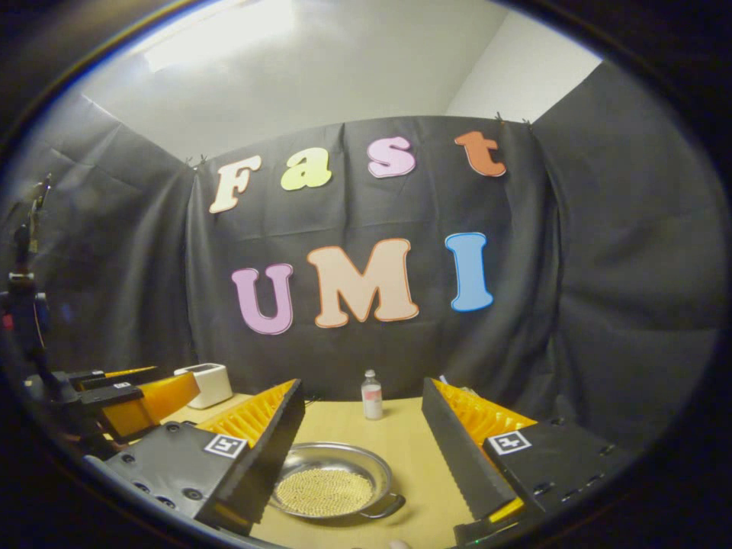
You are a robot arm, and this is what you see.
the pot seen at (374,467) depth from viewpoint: 33.7cm.
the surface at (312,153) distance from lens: 97.8cm.
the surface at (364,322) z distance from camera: 84.4cm.
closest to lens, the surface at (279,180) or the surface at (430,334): The surface at (430,334).
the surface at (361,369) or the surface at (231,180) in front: The surface at (361,369).
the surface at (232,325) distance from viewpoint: 87.9cm.
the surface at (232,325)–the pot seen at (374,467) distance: 79.9cm.
